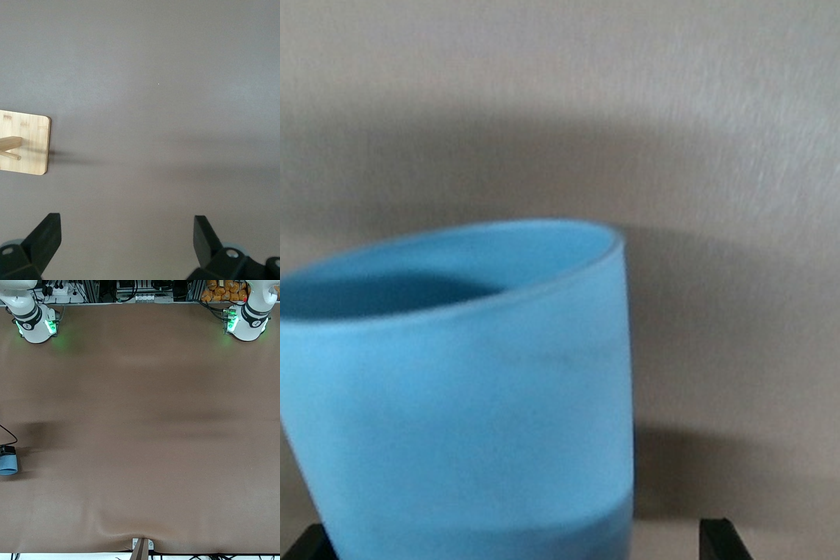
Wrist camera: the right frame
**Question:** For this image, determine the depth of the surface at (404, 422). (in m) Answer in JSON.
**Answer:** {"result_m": 0.098}

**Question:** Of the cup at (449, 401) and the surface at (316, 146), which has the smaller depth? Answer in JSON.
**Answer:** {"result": "cup at (449, 401)"}

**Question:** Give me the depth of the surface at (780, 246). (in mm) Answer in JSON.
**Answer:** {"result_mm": 151}

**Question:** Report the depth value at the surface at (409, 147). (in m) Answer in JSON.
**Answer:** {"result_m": 0.155}

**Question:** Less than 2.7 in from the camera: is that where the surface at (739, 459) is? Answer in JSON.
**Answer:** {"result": false}

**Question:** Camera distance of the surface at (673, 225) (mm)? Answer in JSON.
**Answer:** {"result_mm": 153}

